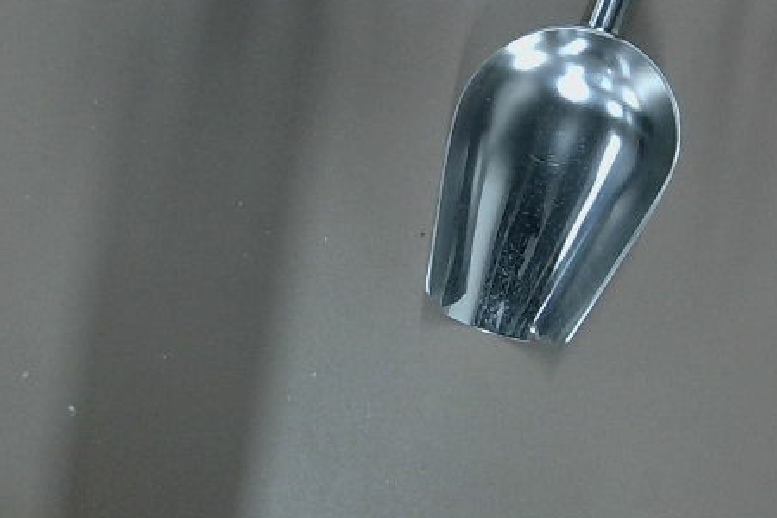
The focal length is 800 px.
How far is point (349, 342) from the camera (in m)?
0.378
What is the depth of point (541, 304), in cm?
36.3
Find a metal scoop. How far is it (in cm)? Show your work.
Location: (567, 123)
Edges: (516, 40), (677, 120)
Size in pixels = sqrt((677 - 516)^2 + (120 - 40)^2) = 180 px
Physical size ≈ 7.6 cm
Distance from the camera = focal length * physical size / size in pixels = 800 * 7.6 / 180 = 33.8 cm
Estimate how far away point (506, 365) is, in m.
0.380
